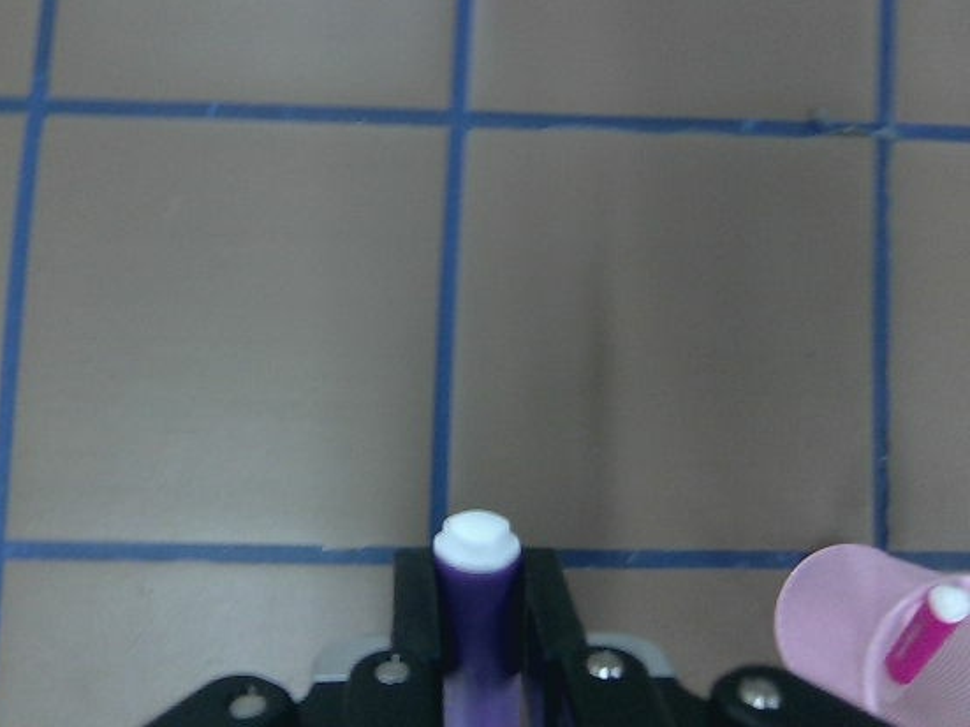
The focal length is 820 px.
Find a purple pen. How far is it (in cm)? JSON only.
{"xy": [474, 546], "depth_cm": 14.1}
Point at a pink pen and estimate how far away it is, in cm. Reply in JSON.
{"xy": [944, 608], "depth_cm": 33.5}
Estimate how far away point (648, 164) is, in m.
0.468
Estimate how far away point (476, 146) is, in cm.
46.8
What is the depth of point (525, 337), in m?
0.458
